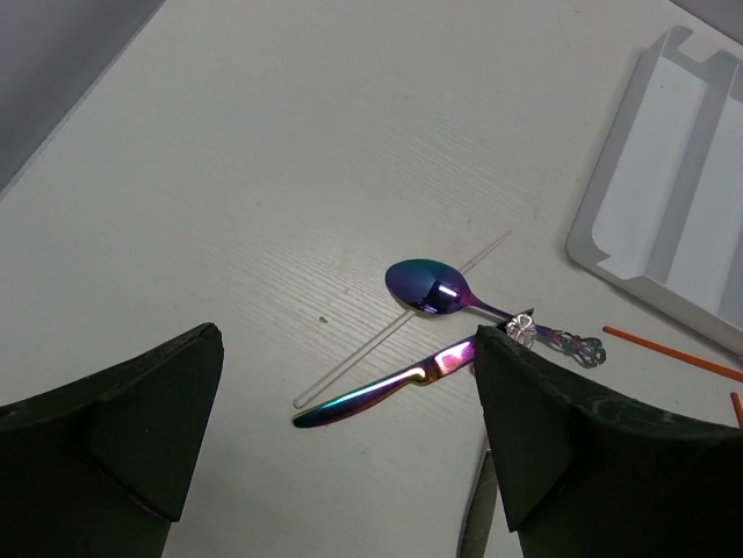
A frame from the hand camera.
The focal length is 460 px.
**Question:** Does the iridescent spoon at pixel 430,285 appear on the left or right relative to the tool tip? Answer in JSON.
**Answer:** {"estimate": "right"}

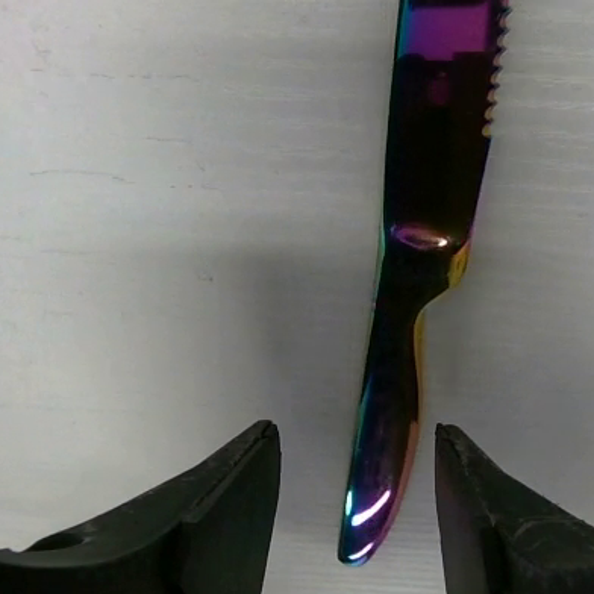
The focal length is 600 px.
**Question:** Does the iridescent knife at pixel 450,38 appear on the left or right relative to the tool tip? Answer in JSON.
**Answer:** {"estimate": "right"}

